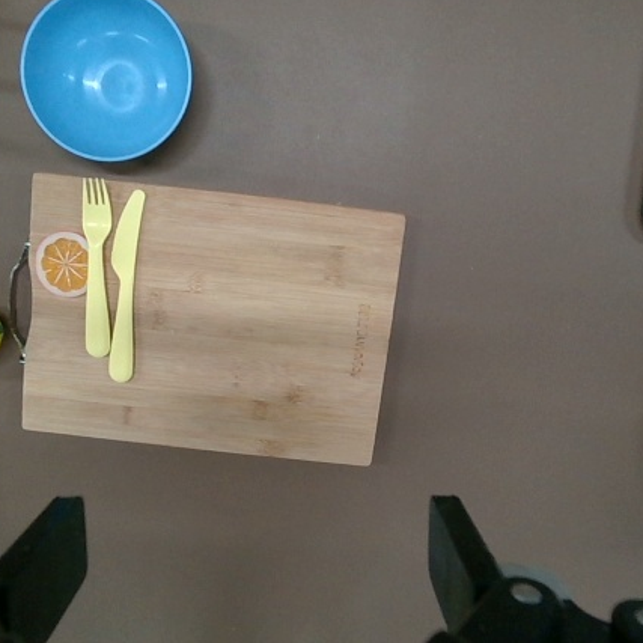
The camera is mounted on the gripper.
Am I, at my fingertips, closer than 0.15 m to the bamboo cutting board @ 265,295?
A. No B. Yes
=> A
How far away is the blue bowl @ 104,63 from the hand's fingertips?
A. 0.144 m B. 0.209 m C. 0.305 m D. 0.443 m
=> D
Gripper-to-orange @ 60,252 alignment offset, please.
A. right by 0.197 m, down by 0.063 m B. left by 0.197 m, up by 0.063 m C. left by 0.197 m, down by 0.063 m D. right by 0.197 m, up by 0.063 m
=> B
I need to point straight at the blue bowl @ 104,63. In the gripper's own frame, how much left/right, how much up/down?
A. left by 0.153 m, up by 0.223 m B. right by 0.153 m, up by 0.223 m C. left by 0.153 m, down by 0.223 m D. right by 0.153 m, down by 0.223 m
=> A
